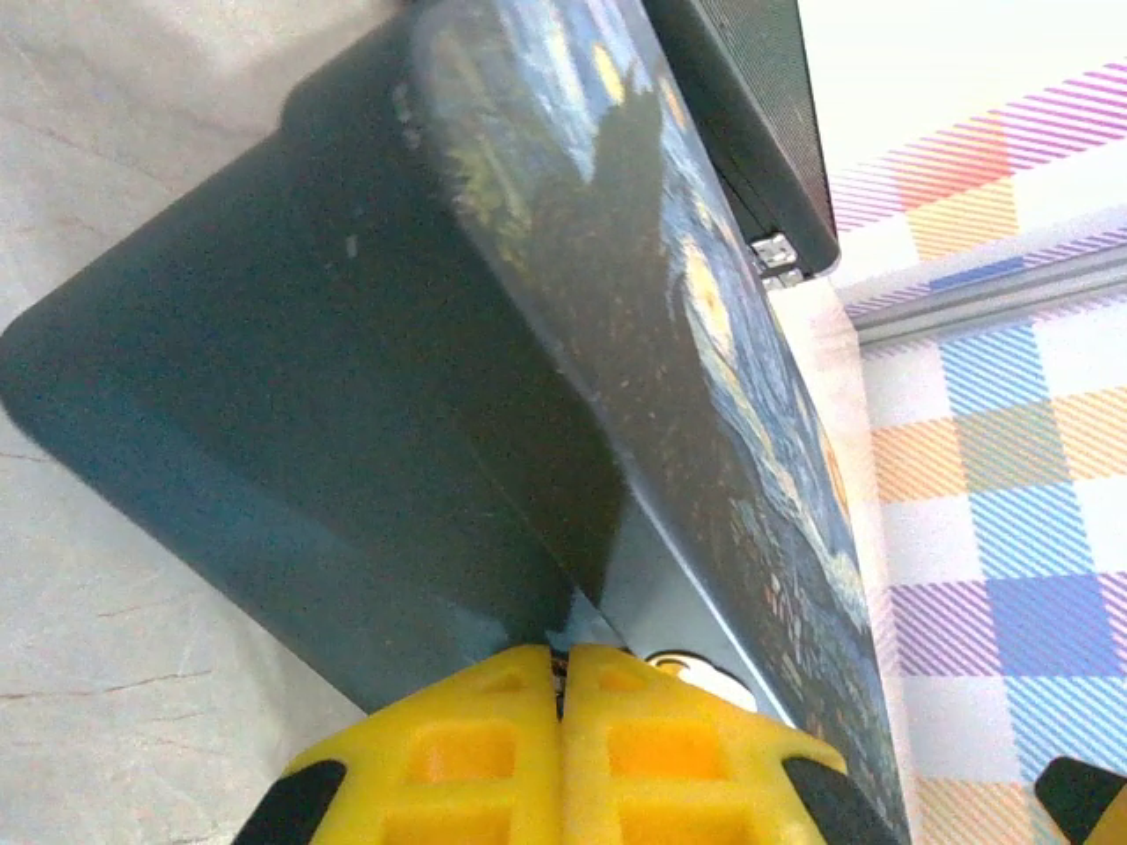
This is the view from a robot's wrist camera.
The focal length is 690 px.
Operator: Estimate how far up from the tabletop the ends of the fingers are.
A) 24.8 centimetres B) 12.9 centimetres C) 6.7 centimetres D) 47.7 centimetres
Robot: C) 6.7 centimetres
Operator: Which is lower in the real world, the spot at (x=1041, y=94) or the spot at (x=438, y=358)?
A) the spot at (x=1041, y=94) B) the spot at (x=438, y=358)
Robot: B) the spot at (x=438, y=358)
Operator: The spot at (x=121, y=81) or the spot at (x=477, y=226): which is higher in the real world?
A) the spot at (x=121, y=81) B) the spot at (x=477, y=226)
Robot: B) the spot at (x=477, y=226)
